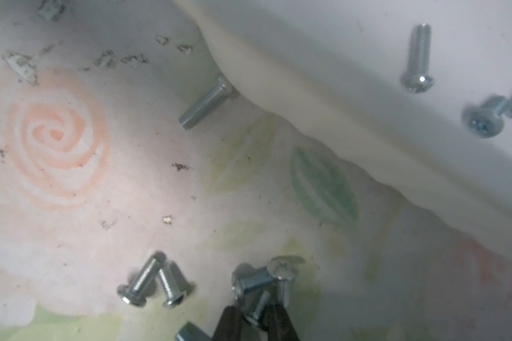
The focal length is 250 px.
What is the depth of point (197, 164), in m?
0.098
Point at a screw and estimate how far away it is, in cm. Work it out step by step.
Pixel: (419, 82)
Edges: (415, 28), (419, 92)
Size in the image = sqrt((419 - 415)**2 + (92 - 28)**2) = 64 px
Real size ~ 2.4 cm
Depth = focal length * real size / size in the image = 250 * 2.4 / 64 = 9.4 cm
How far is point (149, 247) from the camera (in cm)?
9.7
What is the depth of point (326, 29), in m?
0.099
